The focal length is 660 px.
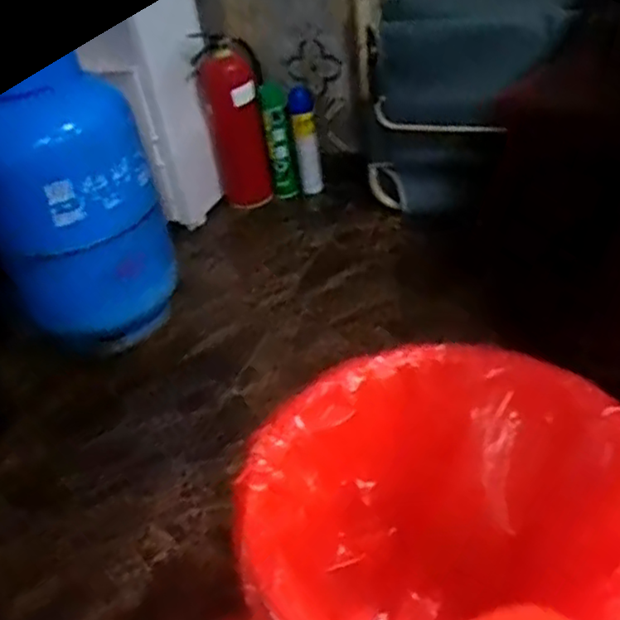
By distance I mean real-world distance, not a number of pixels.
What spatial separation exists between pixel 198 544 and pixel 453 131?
1.136 m

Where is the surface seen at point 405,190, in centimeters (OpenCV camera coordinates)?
(24.1, -30.2, 166.5)

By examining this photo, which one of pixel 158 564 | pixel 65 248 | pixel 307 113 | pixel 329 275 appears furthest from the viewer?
pixel 307 113

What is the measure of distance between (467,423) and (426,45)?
1039mm

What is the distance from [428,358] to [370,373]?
69mm

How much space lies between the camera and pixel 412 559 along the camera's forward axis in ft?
2.655

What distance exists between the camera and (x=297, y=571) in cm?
51.2

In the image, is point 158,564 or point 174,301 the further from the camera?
point 174,301

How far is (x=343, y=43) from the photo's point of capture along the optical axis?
5.690ft

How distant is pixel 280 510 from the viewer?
2.062ft

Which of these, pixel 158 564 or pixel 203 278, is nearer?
pixel 158 564

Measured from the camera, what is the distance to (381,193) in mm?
1717

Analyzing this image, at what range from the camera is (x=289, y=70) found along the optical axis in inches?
69.04

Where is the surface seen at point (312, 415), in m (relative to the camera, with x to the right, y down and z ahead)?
(0.003, 0.109, 0.680)

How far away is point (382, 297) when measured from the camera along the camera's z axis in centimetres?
141.6

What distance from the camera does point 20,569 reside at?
1096mm

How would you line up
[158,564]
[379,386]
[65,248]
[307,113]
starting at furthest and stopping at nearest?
1. [307,113]
2. [65,248]
3. [158,564]
4. [379,386]

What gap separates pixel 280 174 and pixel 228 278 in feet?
1.575

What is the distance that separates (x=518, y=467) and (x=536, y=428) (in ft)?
0.161

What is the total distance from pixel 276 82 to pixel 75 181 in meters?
0.714

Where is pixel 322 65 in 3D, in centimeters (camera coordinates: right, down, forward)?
(3.3, -63.7, 171.7)

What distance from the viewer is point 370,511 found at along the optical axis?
770 mm

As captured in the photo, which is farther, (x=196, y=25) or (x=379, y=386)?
(x=196, y=25)
